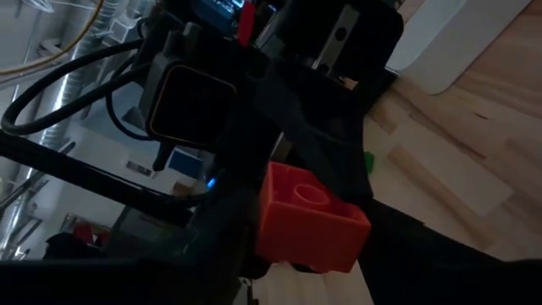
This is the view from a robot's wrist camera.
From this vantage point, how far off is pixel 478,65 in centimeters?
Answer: 38.4 centimeters
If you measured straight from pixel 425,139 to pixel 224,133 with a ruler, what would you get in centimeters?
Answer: 34.4 centimeters
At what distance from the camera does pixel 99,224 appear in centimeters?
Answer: 486.1 centimeters
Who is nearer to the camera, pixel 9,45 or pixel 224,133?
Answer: pixel 224,133
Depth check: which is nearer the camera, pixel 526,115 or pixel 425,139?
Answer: pixel 526,115
